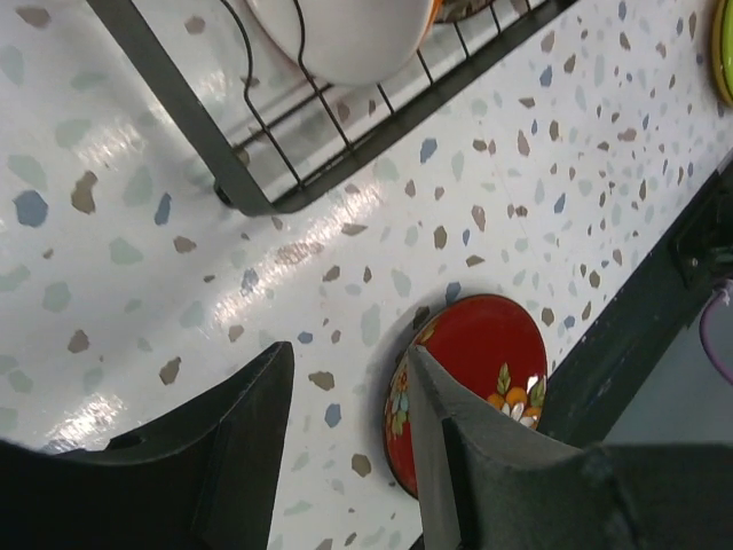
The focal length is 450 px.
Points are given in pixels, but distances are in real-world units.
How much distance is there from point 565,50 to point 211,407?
0.394 metres

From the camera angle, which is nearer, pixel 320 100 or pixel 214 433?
pixel 214 433

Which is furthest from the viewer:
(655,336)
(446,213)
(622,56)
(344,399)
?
(655,336)

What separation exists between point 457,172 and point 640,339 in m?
0.296

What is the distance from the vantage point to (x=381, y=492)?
0.316m

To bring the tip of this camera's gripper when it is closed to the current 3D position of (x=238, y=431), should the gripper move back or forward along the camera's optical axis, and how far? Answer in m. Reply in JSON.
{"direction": "back", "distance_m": 0.065}

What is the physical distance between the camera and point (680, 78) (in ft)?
1.496

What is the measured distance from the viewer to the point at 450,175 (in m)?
0.315

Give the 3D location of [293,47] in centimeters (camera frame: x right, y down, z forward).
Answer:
(-4.3, -12.4, 23.9)

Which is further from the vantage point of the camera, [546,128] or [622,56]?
[622,56]

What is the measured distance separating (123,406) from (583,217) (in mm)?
380

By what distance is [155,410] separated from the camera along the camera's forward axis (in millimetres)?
233

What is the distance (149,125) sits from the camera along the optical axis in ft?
0.711

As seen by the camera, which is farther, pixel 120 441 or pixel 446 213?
pixel 446 213

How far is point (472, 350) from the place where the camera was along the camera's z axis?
33.5 centimetres

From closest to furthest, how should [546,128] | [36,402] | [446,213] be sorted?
[36,402]
[446,213]
[546,128]

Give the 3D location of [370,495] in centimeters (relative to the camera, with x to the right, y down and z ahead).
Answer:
(-0.2, 15.2, 31.1)

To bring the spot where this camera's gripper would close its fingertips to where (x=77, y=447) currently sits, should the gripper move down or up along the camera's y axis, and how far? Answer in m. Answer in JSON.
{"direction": "down", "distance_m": 0.058}

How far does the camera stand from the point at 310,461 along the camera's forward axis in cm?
28.4

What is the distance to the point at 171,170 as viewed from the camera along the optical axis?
0.224 metres

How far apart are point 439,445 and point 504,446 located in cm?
1.5

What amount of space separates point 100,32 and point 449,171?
0.215 meters

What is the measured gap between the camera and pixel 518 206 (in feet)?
1.162

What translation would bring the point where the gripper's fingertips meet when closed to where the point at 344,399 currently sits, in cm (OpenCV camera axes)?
(-1.1, 5.4, 14.3)

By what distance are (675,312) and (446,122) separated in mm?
370

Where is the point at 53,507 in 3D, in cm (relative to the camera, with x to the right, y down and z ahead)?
(-2.9, 2.0, 3.9)

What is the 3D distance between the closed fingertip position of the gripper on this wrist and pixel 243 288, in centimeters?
12.2
